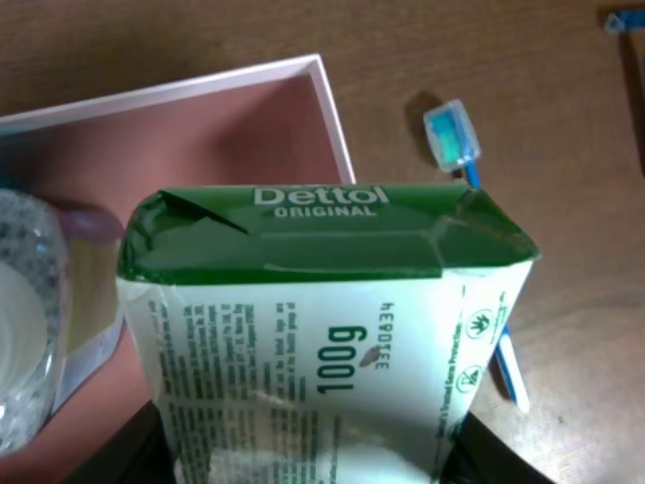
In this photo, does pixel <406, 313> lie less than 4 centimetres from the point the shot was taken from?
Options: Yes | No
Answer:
No
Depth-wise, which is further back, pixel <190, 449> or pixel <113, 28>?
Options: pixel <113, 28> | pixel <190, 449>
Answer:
pixel <113, 28>
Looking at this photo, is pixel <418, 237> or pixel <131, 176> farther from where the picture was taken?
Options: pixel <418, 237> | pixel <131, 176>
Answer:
pixel <131, 176>
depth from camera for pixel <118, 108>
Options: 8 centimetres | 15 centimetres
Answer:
15 centimetres
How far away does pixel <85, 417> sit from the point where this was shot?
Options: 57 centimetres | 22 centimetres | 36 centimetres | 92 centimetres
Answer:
22 centimetres
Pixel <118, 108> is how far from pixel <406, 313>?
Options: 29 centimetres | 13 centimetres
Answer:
13 centimetres
